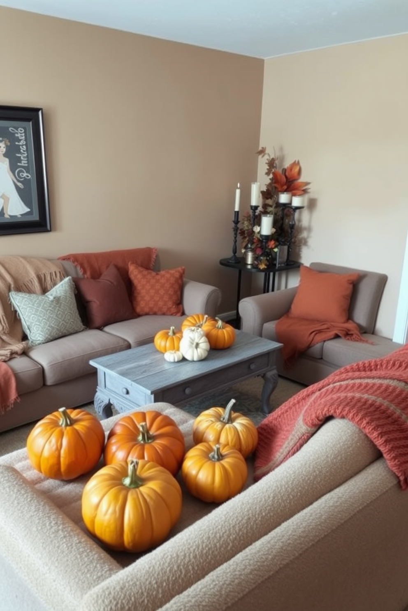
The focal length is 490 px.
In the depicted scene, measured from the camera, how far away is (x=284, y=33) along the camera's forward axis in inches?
137

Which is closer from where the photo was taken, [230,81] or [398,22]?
[398,22]

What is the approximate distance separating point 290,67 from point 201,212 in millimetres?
1413

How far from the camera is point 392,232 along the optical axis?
3.69 meters

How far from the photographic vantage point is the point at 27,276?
126 inches

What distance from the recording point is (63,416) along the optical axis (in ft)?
5.06

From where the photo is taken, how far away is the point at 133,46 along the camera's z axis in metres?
3.61

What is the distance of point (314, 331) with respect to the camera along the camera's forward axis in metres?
3.38

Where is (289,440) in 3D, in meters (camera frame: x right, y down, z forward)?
(0.26, 0.41, 1.50)

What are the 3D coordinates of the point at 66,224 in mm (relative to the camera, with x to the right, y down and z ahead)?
(-996, -590, 3588)

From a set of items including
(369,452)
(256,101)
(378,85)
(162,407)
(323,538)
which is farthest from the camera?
(256,101)

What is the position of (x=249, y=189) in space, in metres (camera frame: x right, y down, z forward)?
(0.43, -1.10, 4.67)

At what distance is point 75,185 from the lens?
11.7 feet

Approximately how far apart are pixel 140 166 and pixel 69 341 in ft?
5.25

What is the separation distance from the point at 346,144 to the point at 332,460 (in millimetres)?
3257

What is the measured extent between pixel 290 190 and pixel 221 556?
3.70 meters

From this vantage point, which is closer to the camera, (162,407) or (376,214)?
(162,407)

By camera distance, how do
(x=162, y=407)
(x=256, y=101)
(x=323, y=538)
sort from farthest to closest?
(x=256, y=101), (x=162, y=407), (x=323, y=538)

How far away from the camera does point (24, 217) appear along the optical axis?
335 cm

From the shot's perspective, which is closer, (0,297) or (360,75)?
(0,297)

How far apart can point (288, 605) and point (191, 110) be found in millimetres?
3833

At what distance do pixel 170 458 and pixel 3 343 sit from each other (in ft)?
6.03

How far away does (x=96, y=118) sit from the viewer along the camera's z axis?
140 inches
